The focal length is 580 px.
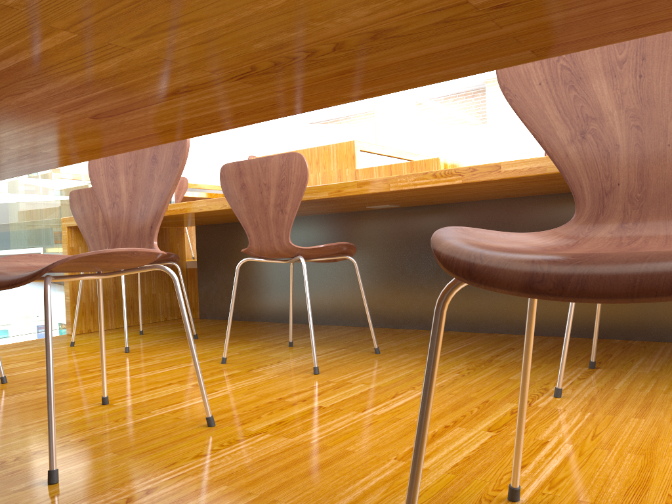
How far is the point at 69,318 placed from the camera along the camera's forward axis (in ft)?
9.78

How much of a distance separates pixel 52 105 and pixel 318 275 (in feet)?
7.64

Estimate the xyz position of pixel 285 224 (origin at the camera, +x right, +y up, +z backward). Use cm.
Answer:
(-16, 9, -188)

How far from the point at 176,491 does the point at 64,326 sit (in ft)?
7.73

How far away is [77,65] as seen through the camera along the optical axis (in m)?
0.52

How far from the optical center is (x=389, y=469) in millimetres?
1000

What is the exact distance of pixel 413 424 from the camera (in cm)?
125

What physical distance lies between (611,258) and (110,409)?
1344 millimetres

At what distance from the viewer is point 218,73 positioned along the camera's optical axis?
0.56 m

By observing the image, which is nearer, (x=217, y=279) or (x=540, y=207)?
(x=540, y=207)

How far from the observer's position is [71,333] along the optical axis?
2977 millimetres

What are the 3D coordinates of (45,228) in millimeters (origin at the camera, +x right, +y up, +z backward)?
(-1466, 118, -2938)

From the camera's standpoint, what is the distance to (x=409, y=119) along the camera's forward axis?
18.8ft

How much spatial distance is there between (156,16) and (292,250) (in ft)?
4.87

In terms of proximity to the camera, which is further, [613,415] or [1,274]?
[613,415]

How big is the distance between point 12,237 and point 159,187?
1852 mm

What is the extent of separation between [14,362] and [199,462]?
154cm

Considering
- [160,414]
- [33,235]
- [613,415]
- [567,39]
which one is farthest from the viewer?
[33,235]

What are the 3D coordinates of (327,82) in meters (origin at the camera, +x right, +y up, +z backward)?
(-0.01, 0.18, -0.60)

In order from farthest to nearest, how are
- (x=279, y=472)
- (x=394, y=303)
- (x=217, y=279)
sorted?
(x=217, y=279) > (x=394, y=303) > (x=279, y=472)

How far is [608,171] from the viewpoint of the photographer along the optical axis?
0.74 metres

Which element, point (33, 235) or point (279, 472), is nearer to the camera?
point (279, 472)

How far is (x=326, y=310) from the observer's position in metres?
2.92
